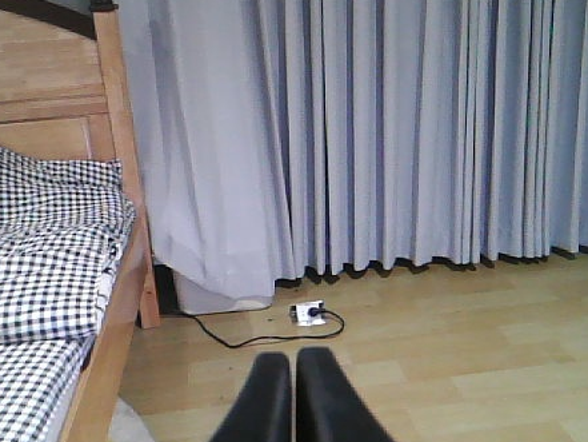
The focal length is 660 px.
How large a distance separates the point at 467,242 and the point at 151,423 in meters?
1.360

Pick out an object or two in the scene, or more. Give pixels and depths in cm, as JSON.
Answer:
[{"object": "curtains", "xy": [438, 99], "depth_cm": 235.3}]

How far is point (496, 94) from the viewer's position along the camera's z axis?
2344 millimetres

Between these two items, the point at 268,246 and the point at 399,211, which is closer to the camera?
the point at 268,246

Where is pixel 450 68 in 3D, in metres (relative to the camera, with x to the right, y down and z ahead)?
(0.547, -0.533, 2.334)

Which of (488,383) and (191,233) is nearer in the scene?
(488,383)

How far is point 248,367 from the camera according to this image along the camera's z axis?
6.407 feet

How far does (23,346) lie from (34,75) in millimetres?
1071

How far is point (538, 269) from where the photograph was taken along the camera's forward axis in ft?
8.251

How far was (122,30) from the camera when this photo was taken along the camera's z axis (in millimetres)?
2051

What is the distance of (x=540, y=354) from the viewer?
6.365 feet

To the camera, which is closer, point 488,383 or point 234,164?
point 488,383

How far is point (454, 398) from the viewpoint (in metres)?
1.755

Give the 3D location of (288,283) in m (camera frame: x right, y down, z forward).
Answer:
(-0.019, 0.240, 2.510)

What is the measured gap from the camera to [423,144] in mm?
2374

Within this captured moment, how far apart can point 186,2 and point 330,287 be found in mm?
1112

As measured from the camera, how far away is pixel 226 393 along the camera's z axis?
1834 millimetres

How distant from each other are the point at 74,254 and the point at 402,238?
145.6 cm
